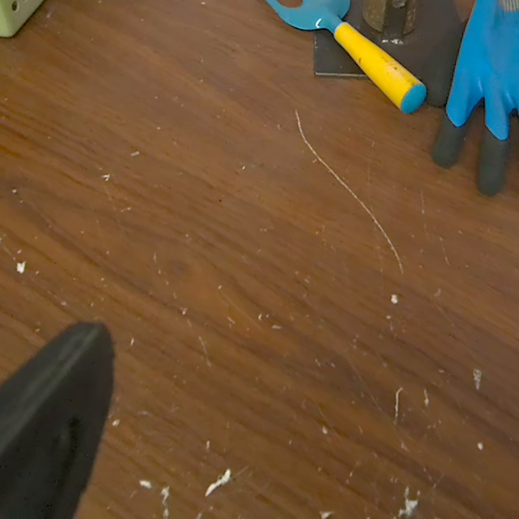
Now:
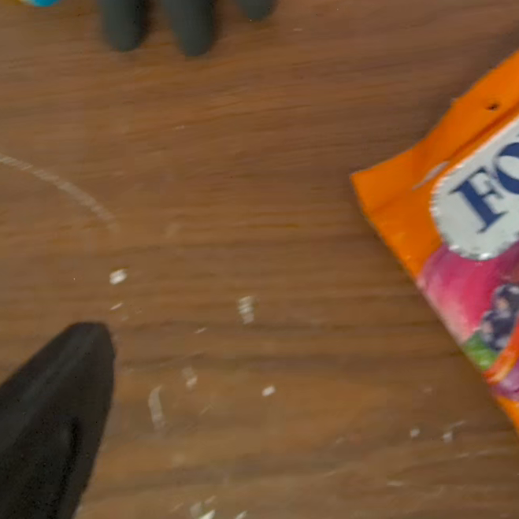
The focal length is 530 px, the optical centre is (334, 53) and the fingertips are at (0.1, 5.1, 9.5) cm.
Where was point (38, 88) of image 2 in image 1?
[376, 156]
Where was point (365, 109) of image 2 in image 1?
out of view
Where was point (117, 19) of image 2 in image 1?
[447, 144]
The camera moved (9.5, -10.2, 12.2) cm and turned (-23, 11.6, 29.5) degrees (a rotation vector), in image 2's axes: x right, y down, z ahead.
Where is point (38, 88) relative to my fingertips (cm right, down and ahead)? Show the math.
Match in image 1: (376, 156)
Lens distortion: small
Without the rotation = (376, 156) rotated by (23, -11.6, -29.5) degrees = (262, -58)
Disparity in x = 262 − 38 = 224 px
Pixels from centre = 262 − 334 = -72 px
Depth = (focal length × move right − pixels from centre × move ahead) ÷ disparity = (530 × 9.5 − (-72) × 12.2) ÷ 224 = (5035 − (-878.4)) ÷ 224 = 5913.4 ÷ 224 = 26.4 cm
Right of the camera = (x − centre x) × depth ÷ focal length = (38 − 334) × 26.4 ÷ 530 = -14.7 cm
Down from the camera = (y − centre y) × depth ÷ focal length = (88 − 53) × 26.4 ÷ 530 = 1.7 cm
Offset = (right, down, depth) − fingertips = (-14.7, 1.7, 26.4) − (0.1, 5.1, 9.5) = (-14.8, -3.4, 16.9) cm
Between the fingers? no
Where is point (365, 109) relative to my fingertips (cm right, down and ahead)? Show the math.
Match in image 1: out of view, so can't triangulate
Depth by eye ≈ 25.8 cm
Right of the camera ≈ 1.5 cm
Down from the camera ≈ 2.5 cm
Offset = (right, down, depth) − fingertips = (1.5, 2.5, 25.8) − (0.1, 5.1, 9.5) = (1.4, -2.6, 16.3) cm
Between the fingers? no
